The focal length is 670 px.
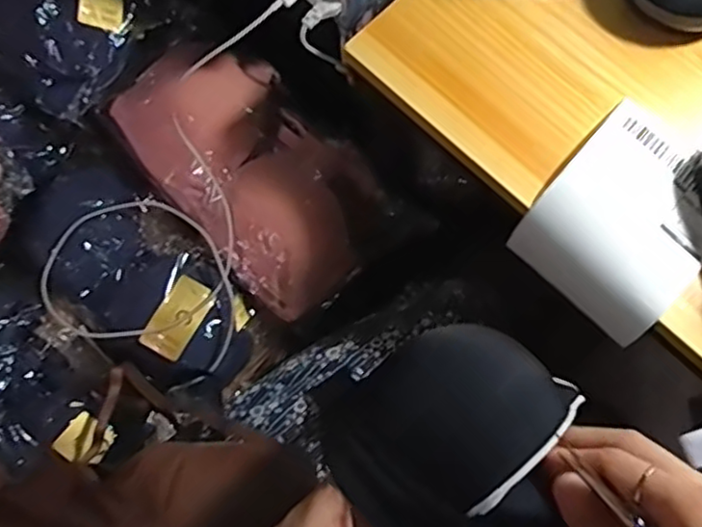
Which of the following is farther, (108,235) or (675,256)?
(108,235)

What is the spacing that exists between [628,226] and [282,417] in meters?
0.300

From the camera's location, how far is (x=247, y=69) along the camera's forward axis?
612mm

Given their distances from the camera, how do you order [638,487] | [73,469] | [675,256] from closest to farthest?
1. [638,487]
2. [675,256]
3. [73,469]

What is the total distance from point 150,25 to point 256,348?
0.318 meters

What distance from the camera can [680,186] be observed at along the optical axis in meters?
0.414

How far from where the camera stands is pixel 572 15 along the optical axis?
18.20 inches

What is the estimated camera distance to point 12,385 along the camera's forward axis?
0.573m

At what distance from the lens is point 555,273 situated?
42.1 centimetres

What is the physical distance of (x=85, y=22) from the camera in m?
0.584

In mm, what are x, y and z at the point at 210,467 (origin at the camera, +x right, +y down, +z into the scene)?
(-93, 136, 447)

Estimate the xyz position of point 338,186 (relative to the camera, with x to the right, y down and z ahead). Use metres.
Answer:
(-0.011, -0.068, 0.589)

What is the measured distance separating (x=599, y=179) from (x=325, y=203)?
0.253 metres

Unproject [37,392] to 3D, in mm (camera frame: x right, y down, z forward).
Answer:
(-272, 112, 585)

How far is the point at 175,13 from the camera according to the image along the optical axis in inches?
24.70

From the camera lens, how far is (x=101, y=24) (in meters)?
0.598

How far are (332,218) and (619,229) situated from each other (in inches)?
10.39

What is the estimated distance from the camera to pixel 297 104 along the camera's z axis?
0.682 m

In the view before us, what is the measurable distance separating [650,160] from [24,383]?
525 millimetres

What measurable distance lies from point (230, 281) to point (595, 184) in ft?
1.067

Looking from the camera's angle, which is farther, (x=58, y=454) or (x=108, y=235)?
(x=108, y=235)

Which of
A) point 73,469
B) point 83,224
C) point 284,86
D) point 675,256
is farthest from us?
point 284,86

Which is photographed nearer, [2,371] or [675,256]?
[675,256]
